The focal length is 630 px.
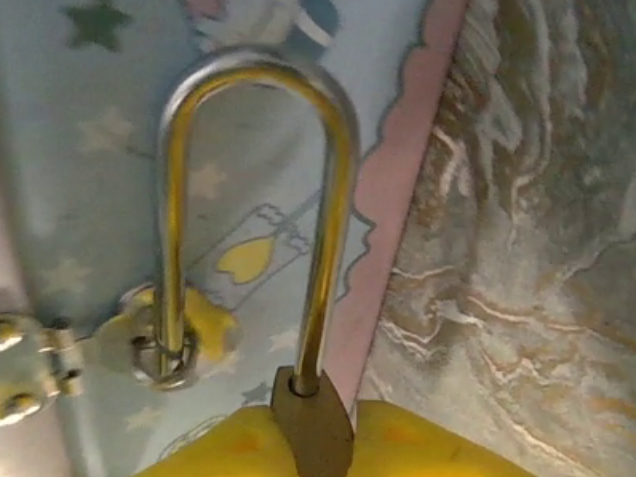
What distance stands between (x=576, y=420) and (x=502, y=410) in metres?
0.01

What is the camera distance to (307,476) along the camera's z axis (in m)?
0.07

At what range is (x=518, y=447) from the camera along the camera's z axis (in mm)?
90

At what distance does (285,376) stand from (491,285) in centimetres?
3.6

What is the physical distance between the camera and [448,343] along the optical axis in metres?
0.10

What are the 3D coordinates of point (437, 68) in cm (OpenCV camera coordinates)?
(1.7, -2.4, 8.8)

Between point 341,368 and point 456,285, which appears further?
point 341,368

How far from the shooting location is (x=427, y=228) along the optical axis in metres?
0.10

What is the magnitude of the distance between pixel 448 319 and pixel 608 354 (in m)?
0.03

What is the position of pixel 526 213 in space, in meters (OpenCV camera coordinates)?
(0.026, -0.003, 0.079)

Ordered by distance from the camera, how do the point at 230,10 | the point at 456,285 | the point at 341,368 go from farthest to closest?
1. the point at 341,368
2. the point at 456,285
3. the point at 230,10

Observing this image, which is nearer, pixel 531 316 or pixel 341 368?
pixel 531 316

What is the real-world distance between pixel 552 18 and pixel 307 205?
4.4 cm

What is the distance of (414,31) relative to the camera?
82mm

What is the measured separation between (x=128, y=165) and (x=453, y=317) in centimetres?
5.4

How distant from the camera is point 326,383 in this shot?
0.329ft

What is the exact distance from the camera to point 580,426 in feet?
0.25

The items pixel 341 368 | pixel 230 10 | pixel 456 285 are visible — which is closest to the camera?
pixel 230 10

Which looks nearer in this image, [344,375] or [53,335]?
[53,335]

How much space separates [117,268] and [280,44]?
0.04 m

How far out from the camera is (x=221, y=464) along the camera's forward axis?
7.6 centimetres

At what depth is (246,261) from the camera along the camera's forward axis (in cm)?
9.9

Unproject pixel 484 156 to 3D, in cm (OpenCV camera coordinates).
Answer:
(2.3, -1.1, 8.4)
